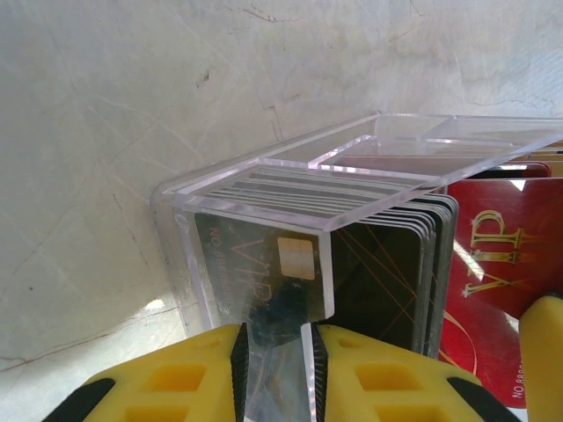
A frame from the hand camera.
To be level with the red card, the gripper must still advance 0.9 cm.
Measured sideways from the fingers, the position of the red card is 6.1 cm right.
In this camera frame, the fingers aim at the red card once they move up.
